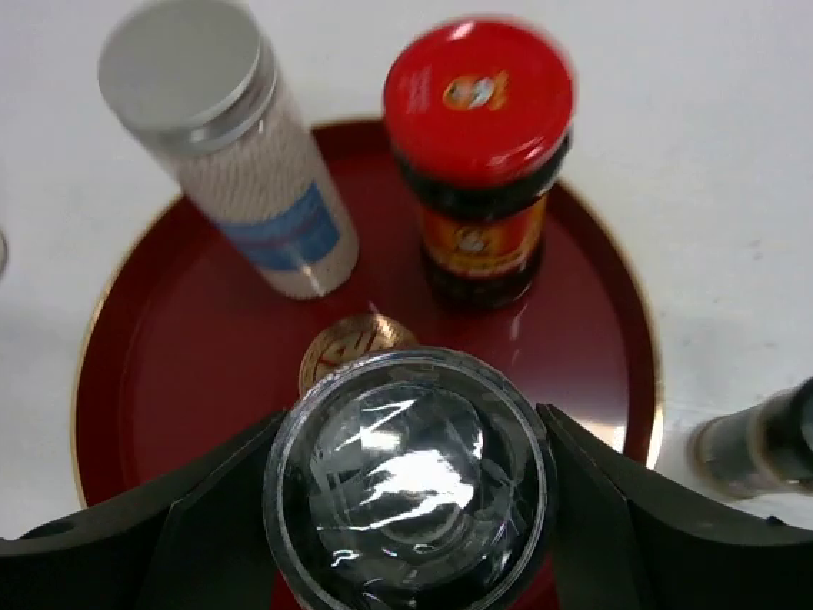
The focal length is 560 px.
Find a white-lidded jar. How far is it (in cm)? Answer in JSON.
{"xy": [192, 82], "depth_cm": 18.3}
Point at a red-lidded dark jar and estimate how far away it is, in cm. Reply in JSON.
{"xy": [480, 92], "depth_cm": 18.9}
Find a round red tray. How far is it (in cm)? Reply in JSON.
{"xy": [195, 346], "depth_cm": 32.1}
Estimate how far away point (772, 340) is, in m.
0.294
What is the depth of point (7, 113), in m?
0.388
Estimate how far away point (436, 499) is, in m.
0.115
